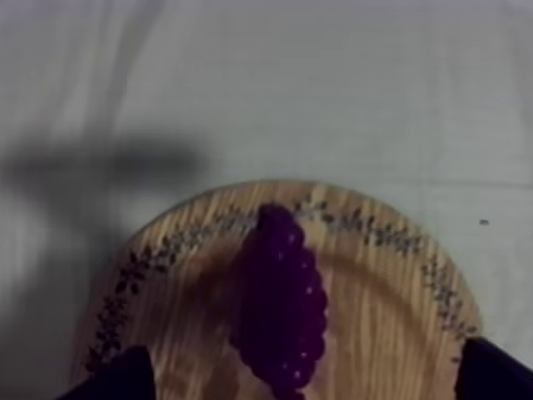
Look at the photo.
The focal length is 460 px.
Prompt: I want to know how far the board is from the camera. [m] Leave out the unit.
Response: 0.36

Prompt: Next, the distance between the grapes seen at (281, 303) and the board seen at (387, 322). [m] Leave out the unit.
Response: 0.09

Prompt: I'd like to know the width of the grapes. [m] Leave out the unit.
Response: 0.07

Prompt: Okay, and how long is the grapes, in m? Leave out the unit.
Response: 0.14

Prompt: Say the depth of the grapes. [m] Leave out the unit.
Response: 0.34

